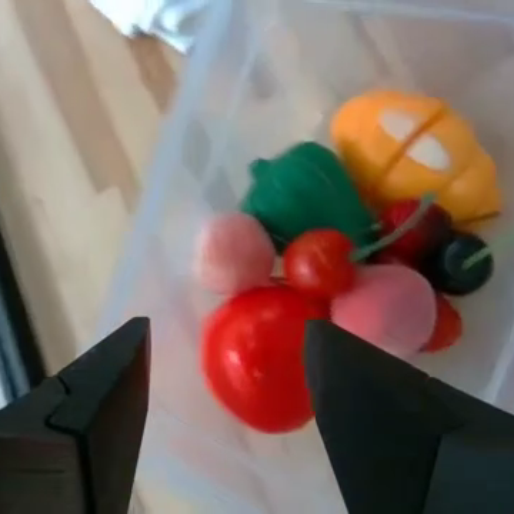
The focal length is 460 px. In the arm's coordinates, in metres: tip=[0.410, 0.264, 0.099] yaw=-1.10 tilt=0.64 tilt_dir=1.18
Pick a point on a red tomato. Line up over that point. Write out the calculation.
Red tomato: pixel (254, 356)
Where the gripper would land: (294, 334)
Gap right in the picture ≈ -0.014 m
Gap up in the picture ≈ -0.008 m
Picture right, in the arm's axes = (cos(yaw), sin(yaw)) = (cos(-1.10), sin(-1.10)) = (0.454, -0.891)
Picture up, in the arm's axes = (-sin(yaw), cos(yaw)) = (0.891, 0.454)
Move = gap right × picture right + gap up × picture up = -0.014 × (0.454, -0.891) + (-0.008) × (0.891, 0.454) = (-0.013, 0.009) m
Goal = tip + move = (0.410, 0.264) + (-0.013, 0.009) = (0.397, 0.273) m
Distance to move = √((-0.013)² + 0.009²) = 0.016 m
Already lined up (within 0.02 m)? 0.016 < 0.02, so yes
